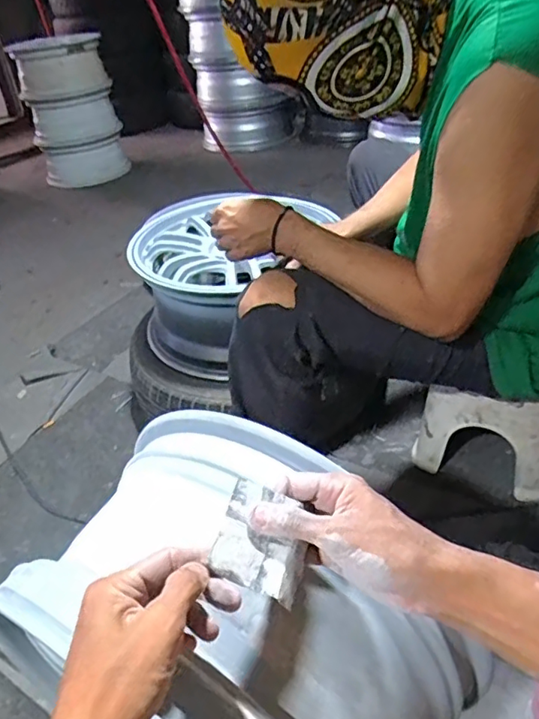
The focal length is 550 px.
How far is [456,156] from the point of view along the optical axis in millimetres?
555

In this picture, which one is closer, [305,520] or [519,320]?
[305,520]

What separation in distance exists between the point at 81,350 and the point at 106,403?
249 millimetres

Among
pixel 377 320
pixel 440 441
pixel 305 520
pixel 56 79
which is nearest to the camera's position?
pixel 305 520

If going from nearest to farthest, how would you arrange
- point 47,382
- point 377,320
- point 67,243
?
1. point 377,320
2. point 47,382
3. point 67,243

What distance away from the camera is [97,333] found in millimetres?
1515

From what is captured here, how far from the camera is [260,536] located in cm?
38.6

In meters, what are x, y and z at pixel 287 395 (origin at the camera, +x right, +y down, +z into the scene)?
(0.025, 0.048, 0.753)

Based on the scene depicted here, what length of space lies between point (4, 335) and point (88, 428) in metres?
0.54

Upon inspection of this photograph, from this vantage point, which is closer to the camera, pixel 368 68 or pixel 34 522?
pixel 368 68

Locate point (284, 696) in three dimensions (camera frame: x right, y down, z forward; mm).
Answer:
(11, 239, 393)

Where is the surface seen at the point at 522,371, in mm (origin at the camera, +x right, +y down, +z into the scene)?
(352, 16, 770)

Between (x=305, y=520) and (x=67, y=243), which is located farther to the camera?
(x=67, y=243)

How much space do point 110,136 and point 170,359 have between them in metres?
1.65

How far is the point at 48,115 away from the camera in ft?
7.40

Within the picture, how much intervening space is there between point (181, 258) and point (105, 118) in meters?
1.58

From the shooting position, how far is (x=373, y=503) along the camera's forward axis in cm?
38.2

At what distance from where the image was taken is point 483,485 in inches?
40.80

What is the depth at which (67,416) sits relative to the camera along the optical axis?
123.9 centimetres

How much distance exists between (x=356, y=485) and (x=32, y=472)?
901 millimetres

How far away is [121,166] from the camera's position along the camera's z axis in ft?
7.93

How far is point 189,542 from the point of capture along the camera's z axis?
0.46 meters

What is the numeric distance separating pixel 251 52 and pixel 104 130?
1929 mm
